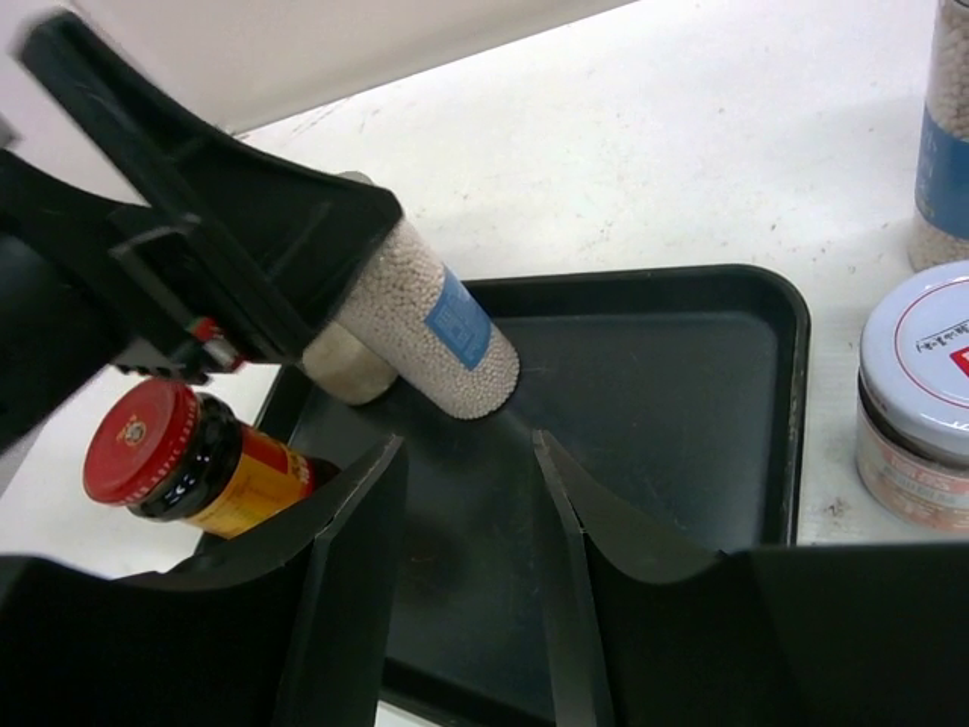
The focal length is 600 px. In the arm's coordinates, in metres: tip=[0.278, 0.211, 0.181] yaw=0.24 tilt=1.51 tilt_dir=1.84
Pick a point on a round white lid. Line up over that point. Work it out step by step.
Round white lid: at (916, 332)
Where the gripper would land: (647, 600)
Error right in the picture ≈ 0.116 m
Error up in the picture ≈ 0.041 m
Picture right, in the arm's axes = (cos(yaw), sin(yaw)) = (cos(0.24), sin(0.24)) = (0.971, 0.238)
Picture up, in the arm's axes = (-sin(yaw), cos(yaw)) = (-0.238, 0.971)
Move = error right · picture right + error up · picture up = 0.116 · (0.971, 0.238) + 0.041 · (-0.238, 0.971) = (0.103, 0.067) m
New position = tip + move = (0.278, 0.211) + (0.103, 0.067) = (0.381, 0.278) m
Distance to move = √(0.103² + 0.067²) = 0.123 m
Lined up already (within 0.02 m)? 0.123 ≥ 0.02, so no
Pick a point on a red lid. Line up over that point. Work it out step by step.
Red lid: at (143, 438)
Where the gripper would land: (647, 600)
Error right in the picture ≈ -0.184 m
Error up in the picture ≈ 0.064 m
Picture right, in the arm's axes = (cos(yaw), sin(yaw)) = (cos(0.24), sin(0.24)) = (0.971, 0.238)
Picture up, in the arm's axes = (-sin(yaw), cos(yaw)) = (-0.238, 0.971)
Move = error right · picture right + error up · picture up = -0.184 · (0.971, 0.238) + 0.064 · (-0.238, 0.971) = (-0.194, 0.018) m
New position = tip + move = (0.278, 0.211) + (-0.194, 0.018) = (0.084, 0.229) m
Distance to move = √((-0.194)² + 0.018²) = 0.195 m
Lined up already (within 0.02 m)? 0.195 ≥ 0.02, so no
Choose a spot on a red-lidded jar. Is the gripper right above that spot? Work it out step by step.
Red-lidded jar: at (173, 455)
Where the gripper would land: (647, 600)
Error right in the picture ≈ -0.168 m
Error up in the picture ≈ 0.054 m
Picture right, in the arm's axes = (cos(yaw), sin(yaw)) = (cos(0.24), sin(0.24)) = (0.971, 0.238)
Picture up, in the arm's axes = (-sin(yaw), cos(yaw)) = (-0.238, 0.971)
Move = error right · picture right + error up · picture up = -0.168 · (0.971, 0.238) + 0.054 · (-0.238, 0.971) = (-0.176, 0.012) m
New position = tip + move = (0.278, 0.211) + (-0.176, 0.012) = (0.102, 0.223) m
Distance to move = √((-0.176)² + 0.012²) = 0.176 m
Lined up (within 0.02 m)? 0.176 ≥ 0.02, so no
